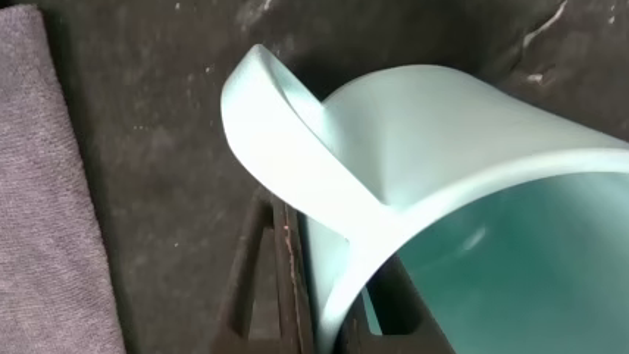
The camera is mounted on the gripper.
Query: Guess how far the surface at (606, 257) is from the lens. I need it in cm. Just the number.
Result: 11.6
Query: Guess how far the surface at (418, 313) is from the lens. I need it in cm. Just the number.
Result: 7.7
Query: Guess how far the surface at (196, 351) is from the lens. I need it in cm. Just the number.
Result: 18.5
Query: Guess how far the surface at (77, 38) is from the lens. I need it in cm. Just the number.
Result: 14.0
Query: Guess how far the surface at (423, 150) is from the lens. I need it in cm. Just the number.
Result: 8.2
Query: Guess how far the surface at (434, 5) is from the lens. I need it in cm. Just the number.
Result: 16.0
